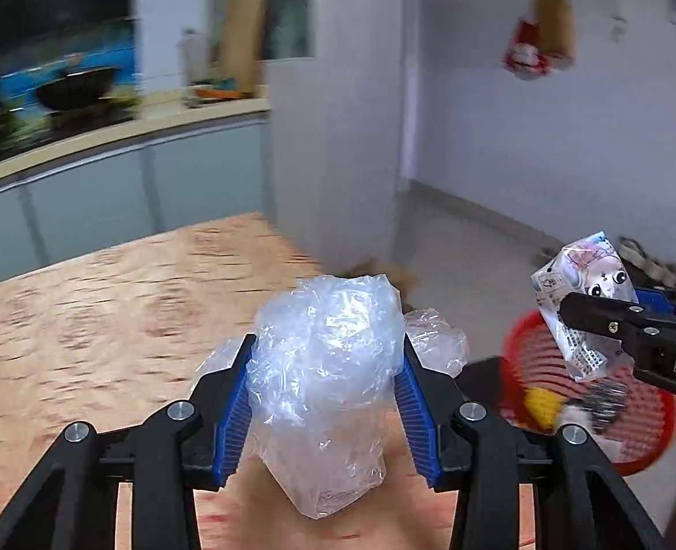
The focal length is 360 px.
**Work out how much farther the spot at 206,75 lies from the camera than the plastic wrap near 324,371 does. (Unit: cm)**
107.2

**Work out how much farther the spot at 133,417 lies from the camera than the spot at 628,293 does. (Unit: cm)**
6.2

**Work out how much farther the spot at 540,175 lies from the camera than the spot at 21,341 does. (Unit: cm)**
143.5

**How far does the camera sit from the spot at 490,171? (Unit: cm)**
193.4

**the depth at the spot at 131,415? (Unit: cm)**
21.2

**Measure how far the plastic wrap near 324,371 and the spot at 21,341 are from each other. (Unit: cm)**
35.1

